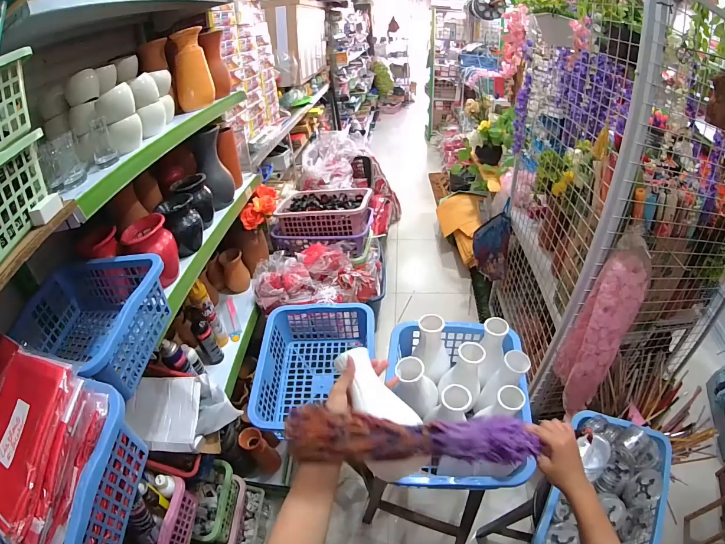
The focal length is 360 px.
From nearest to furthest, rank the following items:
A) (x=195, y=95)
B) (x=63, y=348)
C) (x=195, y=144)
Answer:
(x=63, y=348) < (x=195, y=95) < (x=195, y=144)

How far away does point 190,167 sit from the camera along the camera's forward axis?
3.552 feet

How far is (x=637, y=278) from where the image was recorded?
71.7cm

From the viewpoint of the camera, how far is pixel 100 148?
0.607 meters

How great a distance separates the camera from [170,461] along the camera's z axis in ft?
2.485

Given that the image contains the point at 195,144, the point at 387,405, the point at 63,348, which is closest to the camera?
the point at 387,405

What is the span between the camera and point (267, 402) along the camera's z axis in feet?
2.945

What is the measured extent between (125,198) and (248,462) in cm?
104.0

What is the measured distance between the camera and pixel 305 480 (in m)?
0.428

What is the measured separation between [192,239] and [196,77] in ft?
1.640

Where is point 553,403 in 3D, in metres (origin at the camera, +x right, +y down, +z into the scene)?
(0.810, 0.563, 1.315)

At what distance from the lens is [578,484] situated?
0.375 metres

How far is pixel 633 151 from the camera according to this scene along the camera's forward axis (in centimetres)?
61.6

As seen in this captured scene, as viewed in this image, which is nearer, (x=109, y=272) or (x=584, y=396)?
(x=109, y=272)

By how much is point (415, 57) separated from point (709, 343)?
6.273 meters

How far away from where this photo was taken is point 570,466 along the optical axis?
1.276ft

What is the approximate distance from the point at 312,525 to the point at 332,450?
0.127m

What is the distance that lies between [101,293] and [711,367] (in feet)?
9.935

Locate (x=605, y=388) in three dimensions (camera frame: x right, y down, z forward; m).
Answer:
(0.877, 0.423, 1.050)

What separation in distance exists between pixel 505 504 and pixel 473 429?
123.5 centimetres

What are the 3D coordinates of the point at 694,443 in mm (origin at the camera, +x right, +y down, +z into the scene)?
(1084, 565, 700)

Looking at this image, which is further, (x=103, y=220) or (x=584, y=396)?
(x=584, y=396)

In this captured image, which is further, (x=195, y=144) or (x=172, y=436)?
(x=195, y=144)
